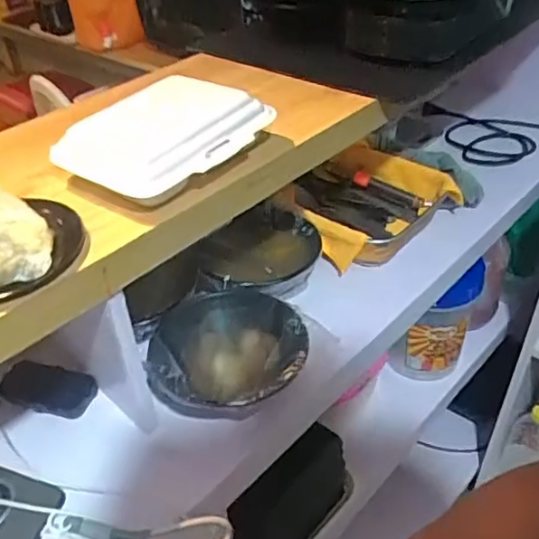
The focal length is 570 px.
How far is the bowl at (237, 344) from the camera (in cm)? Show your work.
Edge pixels: (146, 354), (308, 354)
Actual span ≈ 18.3 cm
Apparent span = 308 − 146 = 162 px
Depth = focal length × actual span / apparent span = 570 × 18.3 / 162 = 64.4 cm
